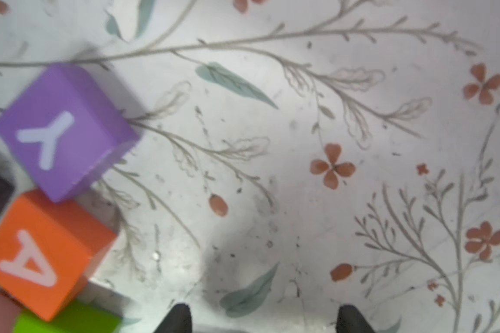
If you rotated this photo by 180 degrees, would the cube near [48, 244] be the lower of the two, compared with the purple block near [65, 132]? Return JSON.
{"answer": "no"}

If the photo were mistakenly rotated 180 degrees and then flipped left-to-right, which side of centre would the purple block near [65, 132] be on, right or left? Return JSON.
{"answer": "left"}

